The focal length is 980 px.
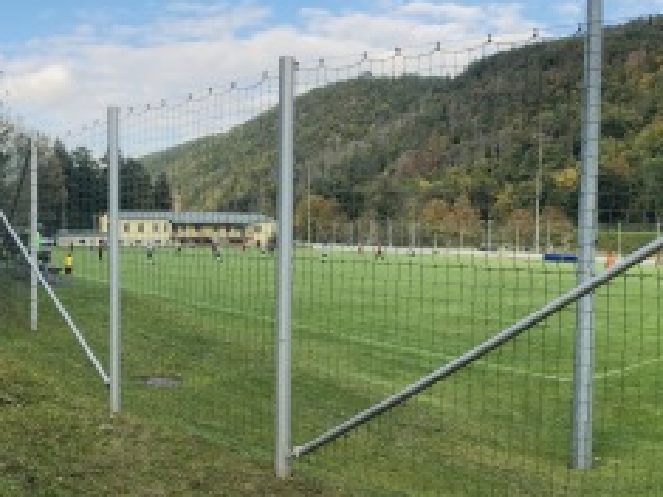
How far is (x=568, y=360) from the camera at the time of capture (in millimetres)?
20809

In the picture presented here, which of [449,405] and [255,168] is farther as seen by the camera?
[449,405]

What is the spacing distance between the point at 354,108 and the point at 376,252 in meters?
1.46

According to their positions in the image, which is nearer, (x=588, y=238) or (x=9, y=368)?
(x=588, y=238)

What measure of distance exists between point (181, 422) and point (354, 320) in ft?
48.6

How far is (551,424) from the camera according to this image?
568 inches

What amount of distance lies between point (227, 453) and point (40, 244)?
28.2 ft

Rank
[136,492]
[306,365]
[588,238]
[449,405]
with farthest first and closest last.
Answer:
[306,365]
[449,405]
[588,238]
[136,492]

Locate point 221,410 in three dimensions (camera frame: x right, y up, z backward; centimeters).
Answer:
(-138, -200, -1209)

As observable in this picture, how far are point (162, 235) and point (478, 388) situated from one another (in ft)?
27.3

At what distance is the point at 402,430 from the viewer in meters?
12.2

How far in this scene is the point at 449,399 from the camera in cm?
1528

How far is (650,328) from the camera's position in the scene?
93.4ft

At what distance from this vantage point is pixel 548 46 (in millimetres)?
8187

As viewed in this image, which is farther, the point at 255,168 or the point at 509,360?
the point at 509,360

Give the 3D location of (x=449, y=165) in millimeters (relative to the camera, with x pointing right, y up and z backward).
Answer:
(979, 701, -8263)

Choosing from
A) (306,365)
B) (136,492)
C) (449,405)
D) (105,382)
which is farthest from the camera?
(306,365)

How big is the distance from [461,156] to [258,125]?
176 cm

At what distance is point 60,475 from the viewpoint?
8.41 metres

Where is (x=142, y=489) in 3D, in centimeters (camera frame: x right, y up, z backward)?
(-159, -201, -812)

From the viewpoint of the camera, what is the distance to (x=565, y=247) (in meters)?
9.55

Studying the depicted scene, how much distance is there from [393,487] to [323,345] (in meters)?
12.2

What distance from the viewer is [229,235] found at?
984 cm
